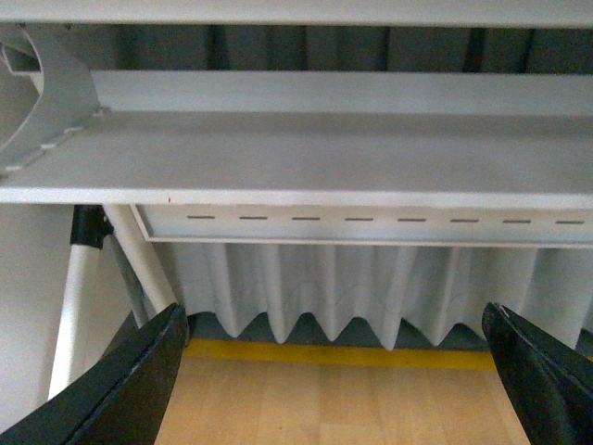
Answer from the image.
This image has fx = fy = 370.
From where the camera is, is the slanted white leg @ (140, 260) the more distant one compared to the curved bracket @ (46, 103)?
Yes.
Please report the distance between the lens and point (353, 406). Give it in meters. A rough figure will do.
0.72 m.
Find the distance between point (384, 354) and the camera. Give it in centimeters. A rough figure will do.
84 cm.
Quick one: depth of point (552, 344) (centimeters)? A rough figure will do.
8 cm.
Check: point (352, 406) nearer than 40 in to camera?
Yes.
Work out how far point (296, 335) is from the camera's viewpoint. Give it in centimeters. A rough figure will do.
86 cm.
